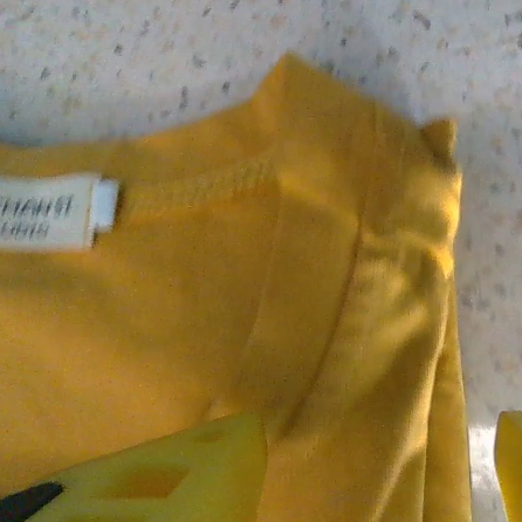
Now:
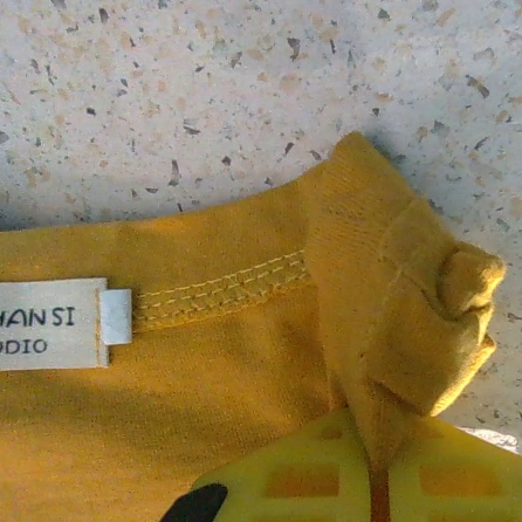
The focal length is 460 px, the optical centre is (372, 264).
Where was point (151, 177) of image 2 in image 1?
[165, 102]
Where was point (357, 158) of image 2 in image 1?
[327, 76]
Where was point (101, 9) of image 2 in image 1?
out of view
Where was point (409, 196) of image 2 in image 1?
[365, 102]
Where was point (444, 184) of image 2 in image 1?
[396, 100]
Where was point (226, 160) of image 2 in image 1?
[225, 86]
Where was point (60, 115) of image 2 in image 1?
[93, 53]
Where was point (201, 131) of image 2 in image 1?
[206, 63]
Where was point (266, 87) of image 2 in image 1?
[258, 25]
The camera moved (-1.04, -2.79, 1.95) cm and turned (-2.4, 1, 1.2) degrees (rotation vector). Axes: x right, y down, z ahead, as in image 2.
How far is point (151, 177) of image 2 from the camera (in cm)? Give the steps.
In image 1: (165, 102)
Lens distortion: small
With the camera's turn undone = (165, 102) rotated by (2.4, -1, -1.2) degrees = (148, 83)
Parallax in y = 83 - 177 = -94 px
Pixels from centre = 83 - 264 = -181 px
Depth = (focal length × move down - pixels from centre × move ahead) / parallax = (460 × (-2.79) - (-181) × 1.95) / (-94) = (-1283.4 - (-352.95)) / (-94) = -930.45 / (-94) = 9.9 cm
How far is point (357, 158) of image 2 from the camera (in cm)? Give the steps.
In image 1: (327, 76)
Lens distortion: small
With the camera's turn undone = (327, 76) rotated by (2.4, -1, -1.2) degrees = (314, 54)
Parallax in y = 54 - 158 = -104 px
Pixels from centre = 54 - 264 = -210 px
Depth = (focal length × move down - pixels from centre × move ahead) / parallax = (460 × (-2.79) - (-210) × 1.95) / (-104) = (-1283.4 - (-409.5)) / (-104) = -873.9 / (-104) = 8.4 cm
